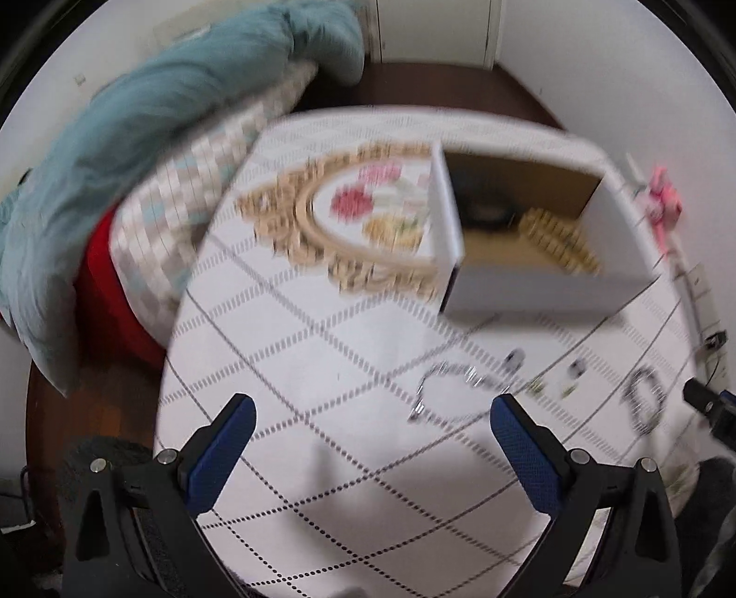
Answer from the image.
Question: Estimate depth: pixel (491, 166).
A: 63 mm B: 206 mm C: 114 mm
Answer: B

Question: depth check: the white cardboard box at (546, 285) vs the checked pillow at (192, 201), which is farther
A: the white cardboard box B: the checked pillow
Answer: B

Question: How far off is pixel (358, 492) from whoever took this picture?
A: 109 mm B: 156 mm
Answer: B

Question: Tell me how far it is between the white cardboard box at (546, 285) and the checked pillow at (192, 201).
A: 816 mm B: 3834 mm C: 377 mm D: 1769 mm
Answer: C

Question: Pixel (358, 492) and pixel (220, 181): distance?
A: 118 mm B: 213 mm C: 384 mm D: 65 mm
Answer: C

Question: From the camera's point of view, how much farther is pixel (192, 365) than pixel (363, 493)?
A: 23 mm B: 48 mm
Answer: B

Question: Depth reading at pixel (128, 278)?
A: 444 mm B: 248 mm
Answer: B

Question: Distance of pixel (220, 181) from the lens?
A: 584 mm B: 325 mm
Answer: B

